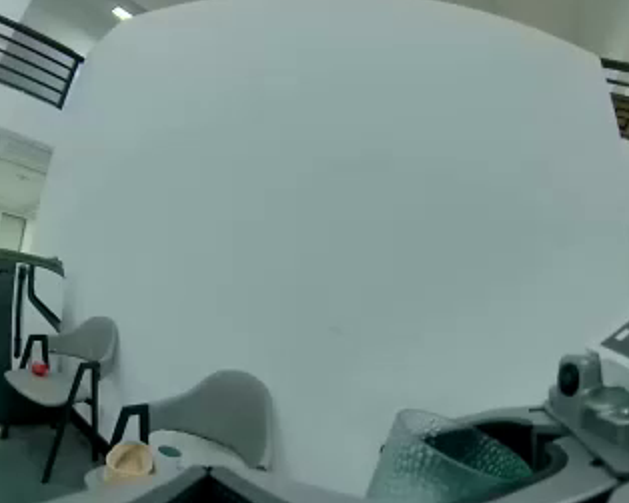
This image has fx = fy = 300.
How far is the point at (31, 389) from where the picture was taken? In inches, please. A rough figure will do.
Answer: 32
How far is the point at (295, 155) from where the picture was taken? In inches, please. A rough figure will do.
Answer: 45
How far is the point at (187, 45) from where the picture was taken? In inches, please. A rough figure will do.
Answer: 66
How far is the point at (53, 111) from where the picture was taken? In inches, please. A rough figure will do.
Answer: 94
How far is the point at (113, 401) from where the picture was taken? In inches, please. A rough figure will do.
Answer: 47
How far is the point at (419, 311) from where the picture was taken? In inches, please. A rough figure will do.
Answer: 33
